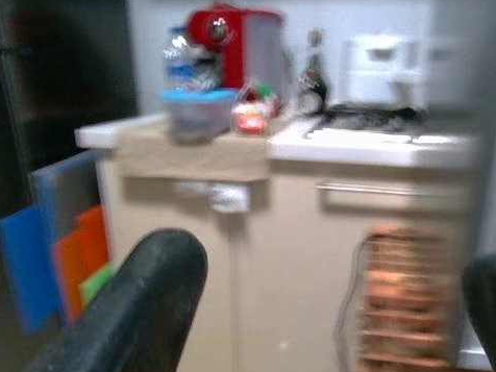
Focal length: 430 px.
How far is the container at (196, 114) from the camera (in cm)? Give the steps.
True size ≈ 12.0 cm
Edges: (169, 114), (230, 114)
Size in pixels = 230 − 169 = 61 px
Depth = focal length × true size / size in pixels = 430 × 12.0 / 61 = 84.6 cm
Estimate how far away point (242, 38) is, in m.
1.027
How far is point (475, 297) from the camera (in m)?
0.099
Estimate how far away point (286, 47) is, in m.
1.193
